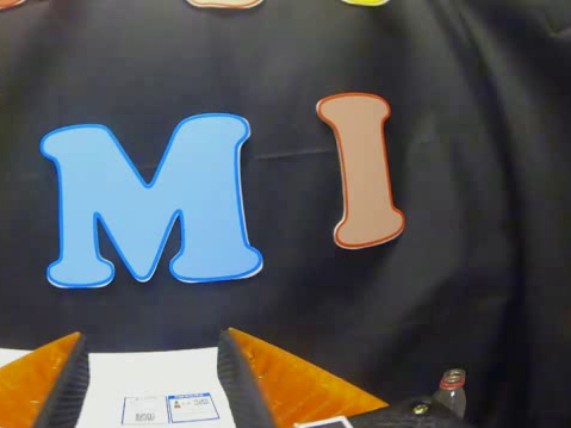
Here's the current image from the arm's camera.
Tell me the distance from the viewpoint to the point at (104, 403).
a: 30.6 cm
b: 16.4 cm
a: 30.6 cm

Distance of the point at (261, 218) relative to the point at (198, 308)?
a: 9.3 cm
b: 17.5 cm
b: 17.5 cm

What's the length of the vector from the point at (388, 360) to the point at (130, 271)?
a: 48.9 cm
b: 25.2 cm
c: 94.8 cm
a: 48.9 cm

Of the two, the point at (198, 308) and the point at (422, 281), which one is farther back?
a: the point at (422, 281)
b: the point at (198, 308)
a: the point at (422, 281)

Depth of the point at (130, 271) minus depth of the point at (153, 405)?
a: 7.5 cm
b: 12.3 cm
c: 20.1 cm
c: 20.1 cm

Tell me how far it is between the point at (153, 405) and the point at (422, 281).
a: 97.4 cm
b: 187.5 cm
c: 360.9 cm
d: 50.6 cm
d: 50.6 cm

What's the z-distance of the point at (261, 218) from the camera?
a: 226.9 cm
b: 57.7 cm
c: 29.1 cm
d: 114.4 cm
b: 57.7 cm

